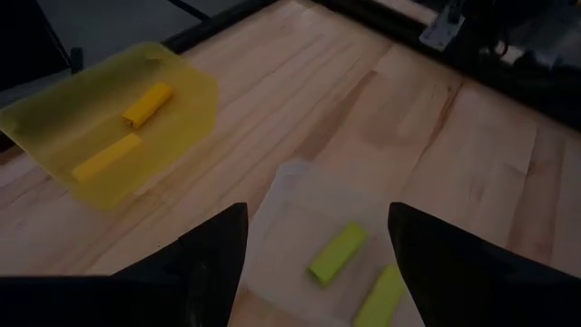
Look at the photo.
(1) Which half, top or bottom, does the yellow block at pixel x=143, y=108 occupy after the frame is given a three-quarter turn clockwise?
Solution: bottom
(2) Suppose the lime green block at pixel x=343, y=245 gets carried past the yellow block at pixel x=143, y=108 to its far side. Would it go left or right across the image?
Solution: left
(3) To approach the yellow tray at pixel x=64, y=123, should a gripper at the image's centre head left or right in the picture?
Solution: left
